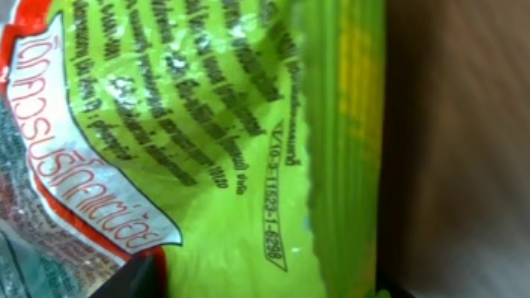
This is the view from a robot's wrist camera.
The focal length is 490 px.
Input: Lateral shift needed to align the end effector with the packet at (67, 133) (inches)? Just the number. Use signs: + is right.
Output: -1.2
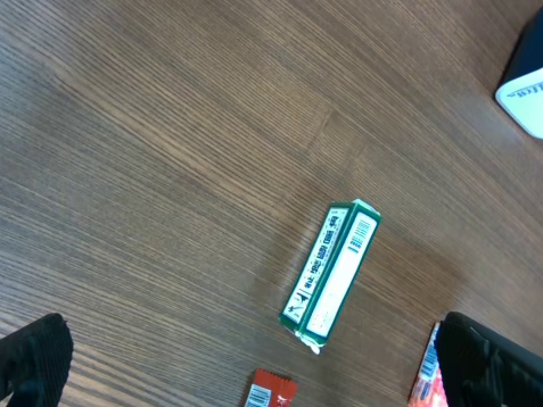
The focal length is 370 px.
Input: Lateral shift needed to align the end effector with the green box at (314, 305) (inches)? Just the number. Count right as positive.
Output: 1.5
